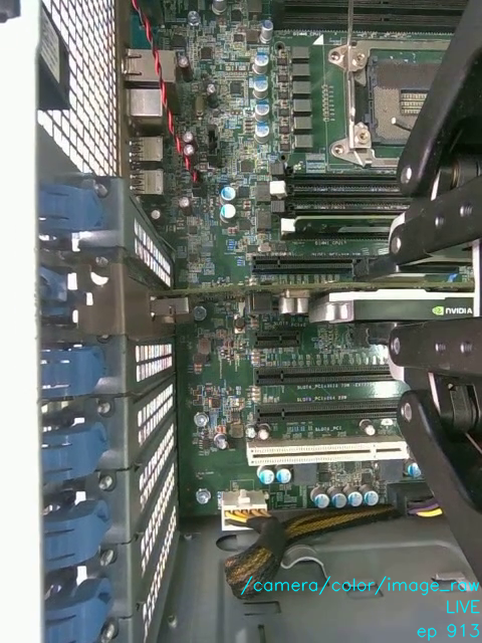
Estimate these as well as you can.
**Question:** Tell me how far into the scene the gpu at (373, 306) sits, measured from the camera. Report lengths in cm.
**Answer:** 14.4 cm

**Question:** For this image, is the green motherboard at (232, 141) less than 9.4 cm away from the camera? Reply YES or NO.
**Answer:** NO

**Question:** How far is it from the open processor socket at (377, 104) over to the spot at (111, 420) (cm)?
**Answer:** 22.4 cm

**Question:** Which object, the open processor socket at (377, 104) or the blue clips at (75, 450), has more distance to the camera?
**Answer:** the open processor socket

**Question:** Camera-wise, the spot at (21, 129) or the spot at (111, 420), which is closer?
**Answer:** the spot at (21, 129)

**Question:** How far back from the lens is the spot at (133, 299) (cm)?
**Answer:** 11.8 cm

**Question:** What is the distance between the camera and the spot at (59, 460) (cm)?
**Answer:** 9.2 cm

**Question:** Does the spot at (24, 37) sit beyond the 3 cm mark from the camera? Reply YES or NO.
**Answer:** YES

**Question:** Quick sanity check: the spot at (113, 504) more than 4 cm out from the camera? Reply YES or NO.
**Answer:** YES

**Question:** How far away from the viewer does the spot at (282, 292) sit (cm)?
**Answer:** 16.7 cm

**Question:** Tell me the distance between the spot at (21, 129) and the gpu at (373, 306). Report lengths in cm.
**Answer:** 11.7 cm

